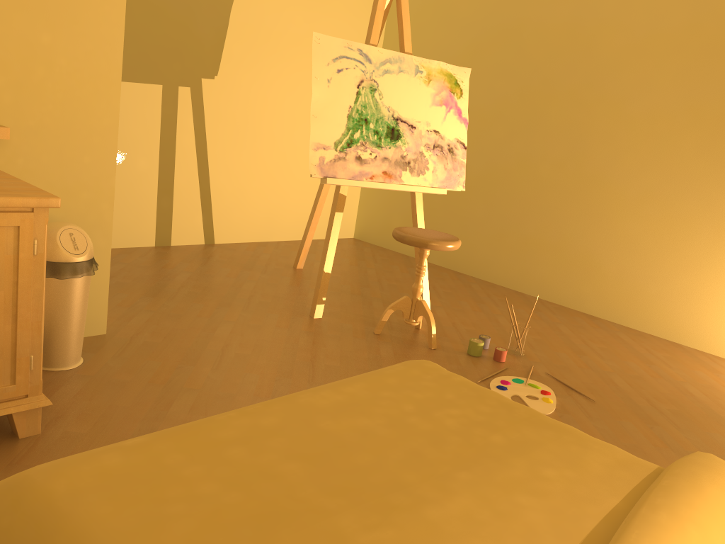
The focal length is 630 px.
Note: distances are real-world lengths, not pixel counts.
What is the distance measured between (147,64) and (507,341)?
9.11ft

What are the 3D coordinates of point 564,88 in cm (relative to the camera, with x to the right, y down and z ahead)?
(140, -126, 434)

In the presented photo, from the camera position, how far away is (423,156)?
11.7 ft

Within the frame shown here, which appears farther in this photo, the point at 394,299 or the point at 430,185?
the point at 394,299

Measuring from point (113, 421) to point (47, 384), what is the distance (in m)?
0.36

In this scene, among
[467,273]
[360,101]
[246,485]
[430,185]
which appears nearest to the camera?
[246,485]

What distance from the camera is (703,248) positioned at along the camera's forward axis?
3.82 meters

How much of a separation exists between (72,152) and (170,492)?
1794mm

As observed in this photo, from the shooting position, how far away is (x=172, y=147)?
4228 mm

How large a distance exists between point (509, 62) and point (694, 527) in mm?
4108

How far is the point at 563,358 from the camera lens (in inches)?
131

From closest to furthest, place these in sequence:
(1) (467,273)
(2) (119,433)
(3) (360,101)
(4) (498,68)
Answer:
(2) (119,433) → (3) (360,101) → (4) (498,68) → (1) (467,273)

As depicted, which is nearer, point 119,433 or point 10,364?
point 10,364

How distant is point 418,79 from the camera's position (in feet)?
11.5

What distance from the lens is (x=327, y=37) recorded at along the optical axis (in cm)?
319

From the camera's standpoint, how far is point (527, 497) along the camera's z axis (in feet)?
3.78

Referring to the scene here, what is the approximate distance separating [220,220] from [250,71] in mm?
1098

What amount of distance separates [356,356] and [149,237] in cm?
209

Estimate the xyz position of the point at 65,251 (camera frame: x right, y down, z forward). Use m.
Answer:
(-1.03, -0.07, 2.19)

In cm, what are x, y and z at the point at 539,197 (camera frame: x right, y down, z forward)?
(128, -53, 452)

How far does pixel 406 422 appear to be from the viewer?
1.37 m

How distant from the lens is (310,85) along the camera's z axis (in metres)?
4.95

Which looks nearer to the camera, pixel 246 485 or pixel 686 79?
pixel 246 485
